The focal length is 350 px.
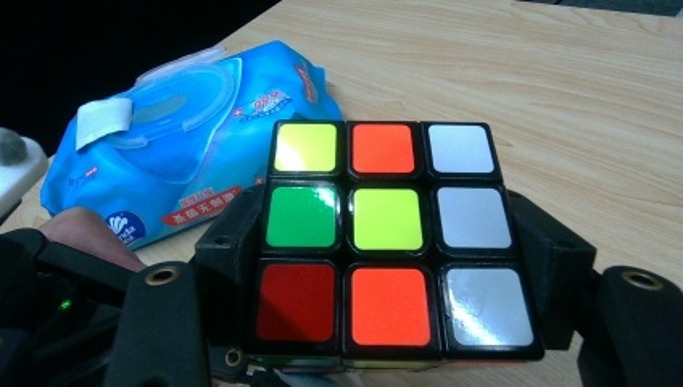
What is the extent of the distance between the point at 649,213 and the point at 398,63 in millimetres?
234

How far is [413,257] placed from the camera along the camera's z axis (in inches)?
3.23

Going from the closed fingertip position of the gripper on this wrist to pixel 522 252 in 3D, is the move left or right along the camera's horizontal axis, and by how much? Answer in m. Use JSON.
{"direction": "right", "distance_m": 0.034}

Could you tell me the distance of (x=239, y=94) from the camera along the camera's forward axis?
0.833 feet

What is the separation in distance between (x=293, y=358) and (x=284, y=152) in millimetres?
53

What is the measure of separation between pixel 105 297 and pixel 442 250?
0.10m

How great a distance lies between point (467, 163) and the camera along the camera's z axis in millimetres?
94

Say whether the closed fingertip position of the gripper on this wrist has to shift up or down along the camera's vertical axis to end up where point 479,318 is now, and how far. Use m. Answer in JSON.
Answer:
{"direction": "down", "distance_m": 0.020}

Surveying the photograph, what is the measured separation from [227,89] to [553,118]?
23.8 cm

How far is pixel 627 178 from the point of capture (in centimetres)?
20.9

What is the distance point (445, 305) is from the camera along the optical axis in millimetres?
77

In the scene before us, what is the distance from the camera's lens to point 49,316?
0.318 ft

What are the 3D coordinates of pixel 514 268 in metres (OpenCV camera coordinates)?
(0.040, 0.017, 0.080)

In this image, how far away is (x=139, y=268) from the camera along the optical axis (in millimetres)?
128

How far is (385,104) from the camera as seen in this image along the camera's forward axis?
0.31 m

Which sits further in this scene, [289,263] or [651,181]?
[651,181]

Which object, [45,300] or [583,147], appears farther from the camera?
[583,147]

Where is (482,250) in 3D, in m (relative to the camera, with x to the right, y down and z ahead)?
(0.033, 0.014, 0.082)

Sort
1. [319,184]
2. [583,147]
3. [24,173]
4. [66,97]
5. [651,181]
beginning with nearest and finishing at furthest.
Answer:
[24,173]
[319,184]
[651,181]
[583,147]
[66,97]

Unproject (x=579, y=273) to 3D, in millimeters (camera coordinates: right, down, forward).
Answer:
(47, 16, 68)

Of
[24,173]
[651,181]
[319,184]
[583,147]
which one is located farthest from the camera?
[583,147]

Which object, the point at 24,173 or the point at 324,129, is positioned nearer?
the point at 24,173

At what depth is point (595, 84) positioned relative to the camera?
26.2 centimetres

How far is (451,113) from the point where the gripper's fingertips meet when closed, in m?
0.20

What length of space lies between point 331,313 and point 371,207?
2.8 cm

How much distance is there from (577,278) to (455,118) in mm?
224

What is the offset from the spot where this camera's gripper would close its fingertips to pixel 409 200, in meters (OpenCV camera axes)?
(0.009, -0.005, -0.023)
